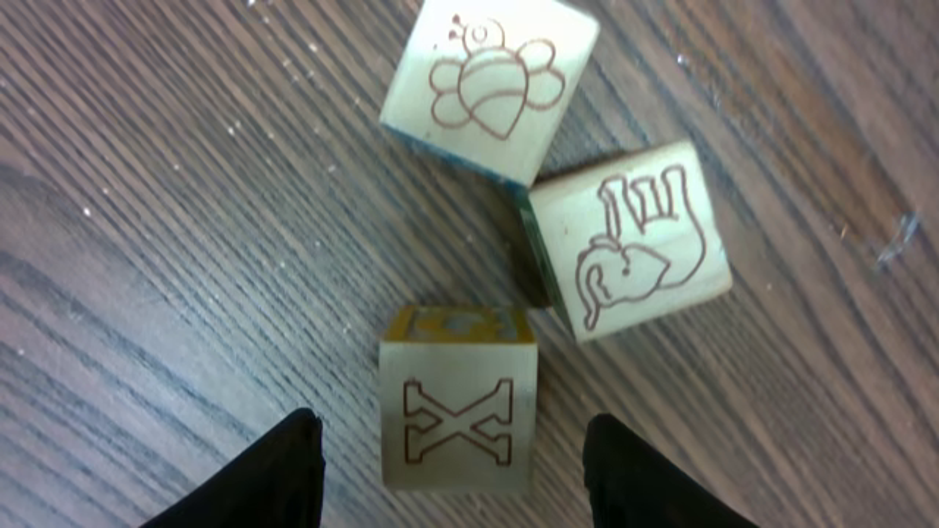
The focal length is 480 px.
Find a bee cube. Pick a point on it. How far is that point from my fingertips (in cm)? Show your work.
Where the fingertips would meet: pixel (464, 436), depth ≈ 9.5 cm
Bee cube: pixel (496, 52), depth ≈ 8.0 cm
Ahead = object depth - fingertip depth = 8.0 - 9.5 = -1.5 cm
Right of the fingertips ≈ 0.6 cm
Down from the fingertips ≈ -7.0 cm
Distance = sqrt(ahead^2 + right^2 + down^2) = sqrt((-1.5)^2 + 0.6^2 + (-7.0)^2) = 7.2 cm
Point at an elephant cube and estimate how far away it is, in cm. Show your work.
Pixel: (621, 228)
Opposite edges: (602, 165), (653, 318)
Size in the image = sqrt((653 - 602)^2 + (318 - 165)^2) = 161 px
Physical size ≈ 2.9 cm
Depth = focal length * physical size / size in the image = 480 * 2.9 / 161 = 8.6 cm
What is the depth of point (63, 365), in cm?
12.1
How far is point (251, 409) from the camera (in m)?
0.122
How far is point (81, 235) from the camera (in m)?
0.116
